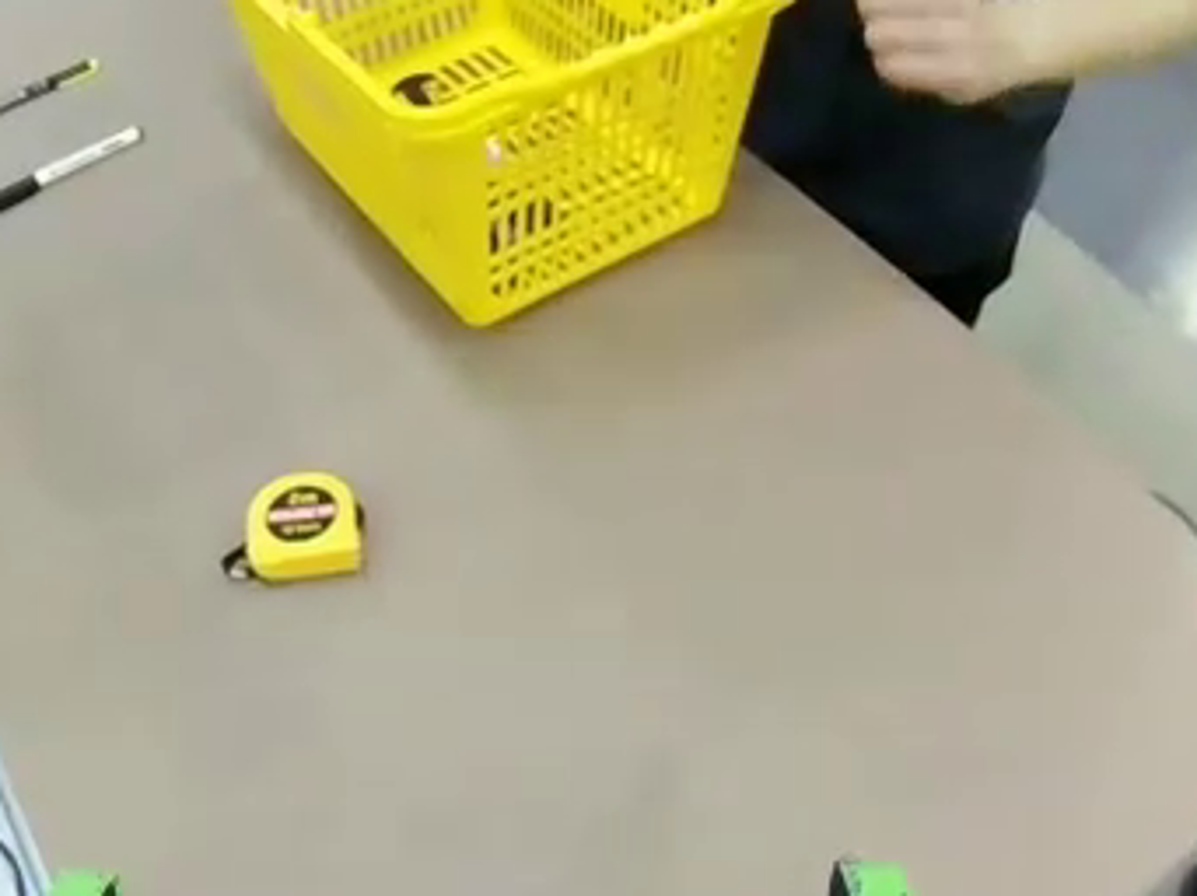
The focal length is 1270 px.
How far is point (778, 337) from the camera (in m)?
0.729
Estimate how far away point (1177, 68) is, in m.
2.305
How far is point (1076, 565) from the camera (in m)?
0.616
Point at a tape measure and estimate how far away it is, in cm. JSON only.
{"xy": [306, 519], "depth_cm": 66.8}
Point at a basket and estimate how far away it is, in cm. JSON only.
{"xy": [509, 33], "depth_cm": 92.4}
